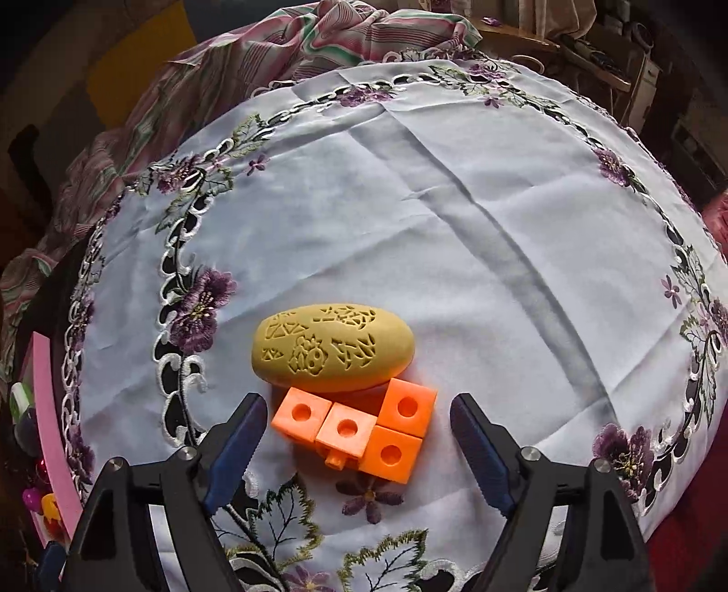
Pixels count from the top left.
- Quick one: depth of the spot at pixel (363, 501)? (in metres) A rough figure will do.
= 0.11
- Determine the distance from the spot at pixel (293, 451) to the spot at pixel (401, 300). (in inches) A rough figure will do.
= 4
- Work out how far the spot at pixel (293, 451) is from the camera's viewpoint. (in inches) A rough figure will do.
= 5
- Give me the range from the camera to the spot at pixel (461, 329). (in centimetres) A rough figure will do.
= 13
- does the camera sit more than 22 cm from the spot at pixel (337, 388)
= no
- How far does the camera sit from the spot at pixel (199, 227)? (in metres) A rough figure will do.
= 0.20
